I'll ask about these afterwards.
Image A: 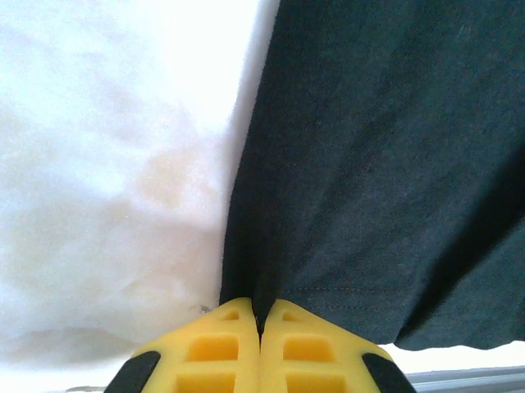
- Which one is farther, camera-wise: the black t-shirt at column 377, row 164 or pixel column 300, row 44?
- The black t-shirt at column 377, row 164.
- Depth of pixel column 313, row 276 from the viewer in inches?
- Around 4.1 inches.
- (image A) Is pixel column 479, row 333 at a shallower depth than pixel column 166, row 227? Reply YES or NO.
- NO.
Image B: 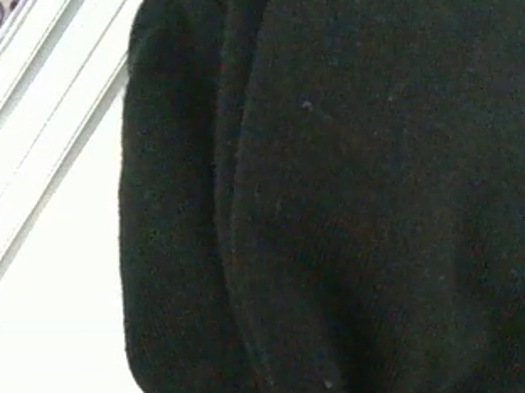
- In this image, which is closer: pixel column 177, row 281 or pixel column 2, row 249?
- Pixel column 177, row 281.
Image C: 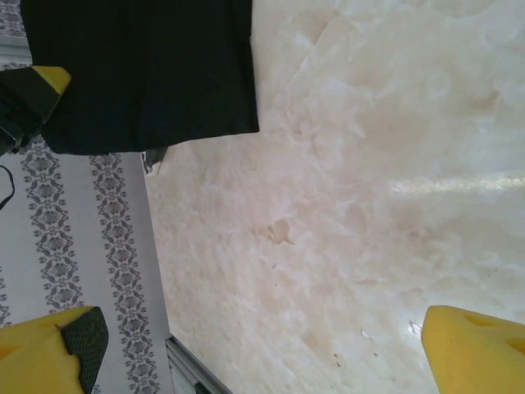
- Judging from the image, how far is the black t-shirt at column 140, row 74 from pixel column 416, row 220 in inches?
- Around 13.6 inches.
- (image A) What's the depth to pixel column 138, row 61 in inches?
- Around 2.4 inches.
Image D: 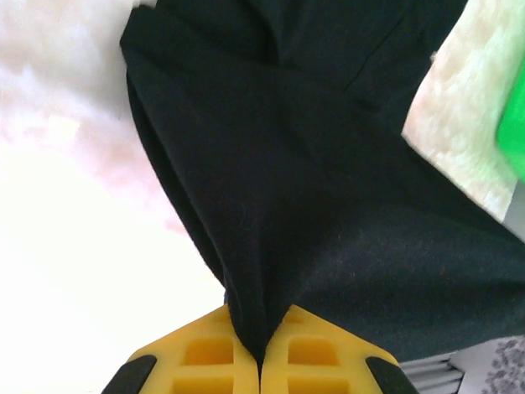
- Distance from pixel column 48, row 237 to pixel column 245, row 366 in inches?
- Around 6.5 inches.
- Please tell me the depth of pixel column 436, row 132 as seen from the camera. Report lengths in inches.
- Around 15.6 inches.
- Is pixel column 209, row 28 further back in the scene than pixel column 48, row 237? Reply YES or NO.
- YES.
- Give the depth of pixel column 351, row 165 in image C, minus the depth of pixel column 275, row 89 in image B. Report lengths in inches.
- 6.5 inches.
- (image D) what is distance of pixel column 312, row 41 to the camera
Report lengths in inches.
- Around 9.8 inches.
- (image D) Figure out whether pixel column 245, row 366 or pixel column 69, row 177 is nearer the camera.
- Pixel column 245, row 366.
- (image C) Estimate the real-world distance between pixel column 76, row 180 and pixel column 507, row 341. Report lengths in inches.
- Around 32.8 inches.
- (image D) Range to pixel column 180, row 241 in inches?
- Around 8.9 inches.
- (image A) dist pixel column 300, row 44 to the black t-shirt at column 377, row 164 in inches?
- Around 1.7 inches.
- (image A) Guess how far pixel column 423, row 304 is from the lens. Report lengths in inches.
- Around 5.4 inches.
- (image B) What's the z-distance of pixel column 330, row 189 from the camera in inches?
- Around 3.4 inches.
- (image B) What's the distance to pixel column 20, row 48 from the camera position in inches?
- Around 8.2 inches.
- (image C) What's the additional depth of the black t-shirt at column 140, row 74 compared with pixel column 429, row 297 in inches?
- Around 6.8 inches.
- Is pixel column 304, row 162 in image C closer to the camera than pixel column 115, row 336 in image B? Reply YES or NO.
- NO.
